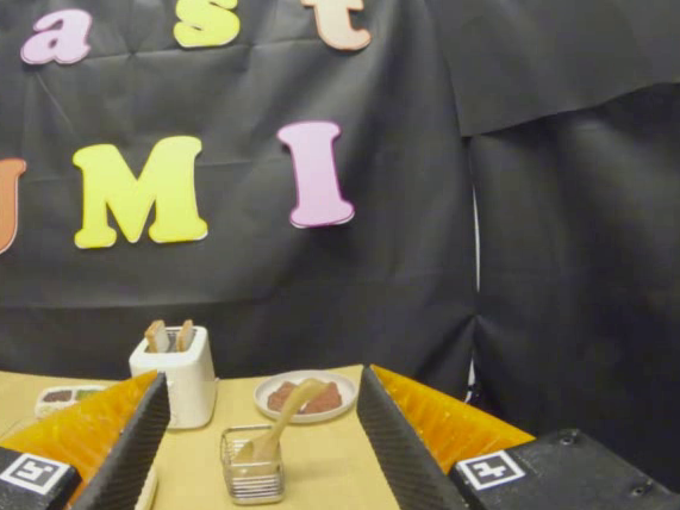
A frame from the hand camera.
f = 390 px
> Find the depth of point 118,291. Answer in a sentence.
Point 118,291 is at a depth of 84.9 cm.
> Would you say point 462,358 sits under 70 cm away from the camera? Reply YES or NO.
NO.
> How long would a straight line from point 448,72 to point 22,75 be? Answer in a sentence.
Point 448,72 and point 22,75 are 131.7 cm apart.
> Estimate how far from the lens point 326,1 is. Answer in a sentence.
Relative to the camera, point 326,1 sits at a depth of 98.2 cm.
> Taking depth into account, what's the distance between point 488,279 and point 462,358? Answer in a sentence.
Measured point to point, point 488,279 and point 462,358 are 28.4 cm apart.
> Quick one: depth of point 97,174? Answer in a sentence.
In camera coordinates, point 97,174 has a depth of 83.7 cm.
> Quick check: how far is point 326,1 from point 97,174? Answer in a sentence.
Point 326,1 and point 97,174 sit about 94.3 cm from each other.
